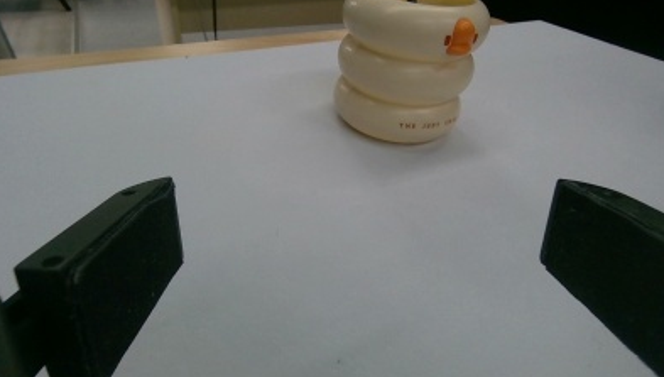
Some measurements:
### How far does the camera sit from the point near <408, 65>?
24.2 cm, roughly.

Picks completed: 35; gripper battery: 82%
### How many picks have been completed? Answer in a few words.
35 picks

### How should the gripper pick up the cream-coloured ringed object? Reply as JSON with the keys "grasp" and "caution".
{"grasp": "close the jaws around the sides of the stacked rings", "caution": "grip gently and keep it upright"}

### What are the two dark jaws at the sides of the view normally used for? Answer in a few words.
Gripping and holding objects

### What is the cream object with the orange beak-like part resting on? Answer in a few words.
On the white tabletop

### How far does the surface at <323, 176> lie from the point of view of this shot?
Depth: 24.3 cm.

